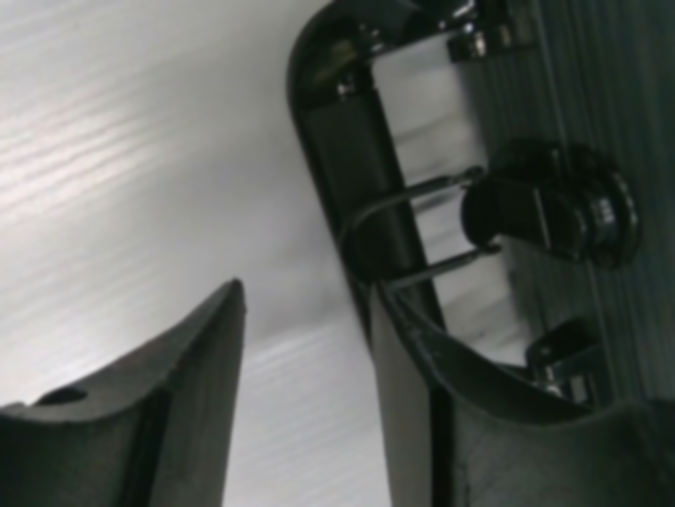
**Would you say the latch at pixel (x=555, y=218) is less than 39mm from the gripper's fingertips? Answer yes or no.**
No.

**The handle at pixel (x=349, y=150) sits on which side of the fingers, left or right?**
Confirmed: right.

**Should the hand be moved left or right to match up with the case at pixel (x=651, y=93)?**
right

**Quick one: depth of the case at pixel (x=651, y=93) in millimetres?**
Close to 105mm.

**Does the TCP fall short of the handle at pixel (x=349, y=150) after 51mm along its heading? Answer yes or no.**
No.

